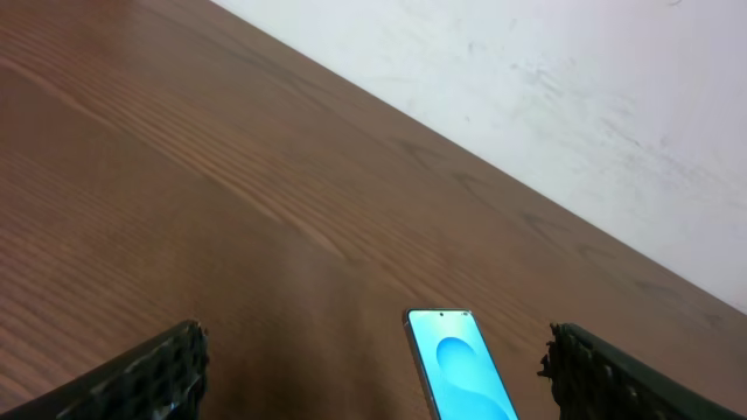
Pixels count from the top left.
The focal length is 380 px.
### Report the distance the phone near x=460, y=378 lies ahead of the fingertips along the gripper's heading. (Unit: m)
Looking down the gripper's axis, the fingertips are behind the phone near x=460, y=378 by 0.126 m.

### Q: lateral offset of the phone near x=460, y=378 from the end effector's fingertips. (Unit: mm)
Seen from the wrist camera, the phone near x=460, y=378 is offset from the fingertips by 62 mm to the right.

